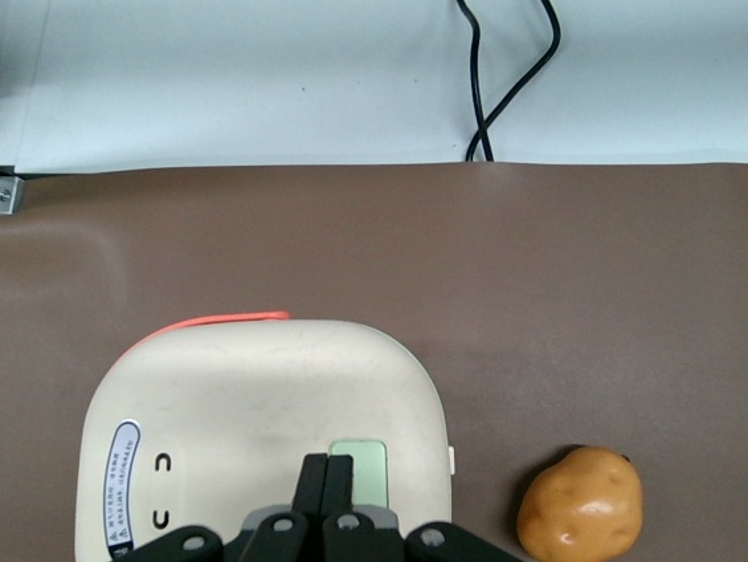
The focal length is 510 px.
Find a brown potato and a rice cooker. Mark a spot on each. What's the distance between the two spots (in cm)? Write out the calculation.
Brown potato: at (581, 508), depth ≈ 32.5 cm
Rice cooker: at (254, 418), depth ≈ 23.5 cm
Gap across the image ≈ 20.6 cm
Depth gap = 32.5 - 23.5 = 9.0 cm
Total distance = √(gap across the image² + depth gap²) = √(20.6² + 9.0²) = 22.5 cm
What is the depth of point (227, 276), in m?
0.457
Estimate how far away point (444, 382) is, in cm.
41.1
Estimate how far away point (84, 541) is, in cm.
24.3
